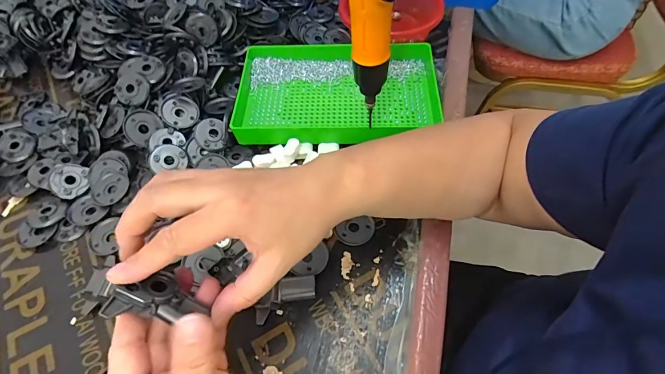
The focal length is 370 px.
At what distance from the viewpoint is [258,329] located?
1.126ft

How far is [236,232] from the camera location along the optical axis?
0.758 feet

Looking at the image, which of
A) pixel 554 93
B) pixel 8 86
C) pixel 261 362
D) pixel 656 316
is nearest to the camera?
pixel 656 316

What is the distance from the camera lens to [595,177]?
25.8 cm

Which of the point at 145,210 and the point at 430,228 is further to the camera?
the point at 430,228

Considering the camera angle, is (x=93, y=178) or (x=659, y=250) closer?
(x=659, y=250)

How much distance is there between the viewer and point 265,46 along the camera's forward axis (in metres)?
0.500

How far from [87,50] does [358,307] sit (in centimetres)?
48.6

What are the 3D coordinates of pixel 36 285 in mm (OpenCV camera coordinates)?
(-300, 100, 374)

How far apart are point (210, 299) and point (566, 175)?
0.279 metres

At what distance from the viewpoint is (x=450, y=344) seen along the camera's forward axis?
1.422 ft

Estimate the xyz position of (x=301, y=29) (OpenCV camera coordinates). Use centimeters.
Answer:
(-4.5, -23.3, 54.6)

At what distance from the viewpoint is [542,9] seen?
2.623ft

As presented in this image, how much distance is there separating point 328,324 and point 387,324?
0.055m

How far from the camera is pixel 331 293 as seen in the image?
1.179 feet

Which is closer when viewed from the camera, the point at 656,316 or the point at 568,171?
the point at 656,316

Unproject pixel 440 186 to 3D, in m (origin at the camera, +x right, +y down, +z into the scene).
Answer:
(0.094, 0.000, 0.324)

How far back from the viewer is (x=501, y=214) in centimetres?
38.1

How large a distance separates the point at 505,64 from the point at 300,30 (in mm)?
598

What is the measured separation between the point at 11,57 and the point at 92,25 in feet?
0.470

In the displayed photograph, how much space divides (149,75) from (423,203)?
366 millimetres

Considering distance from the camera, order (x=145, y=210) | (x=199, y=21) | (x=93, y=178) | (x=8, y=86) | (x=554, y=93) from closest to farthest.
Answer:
(x=145, y=210) → (x=93, y=178) → (x=199, y=21) → (x=8, y=86) → (x=554, y=93)

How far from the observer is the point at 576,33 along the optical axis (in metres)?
0.820
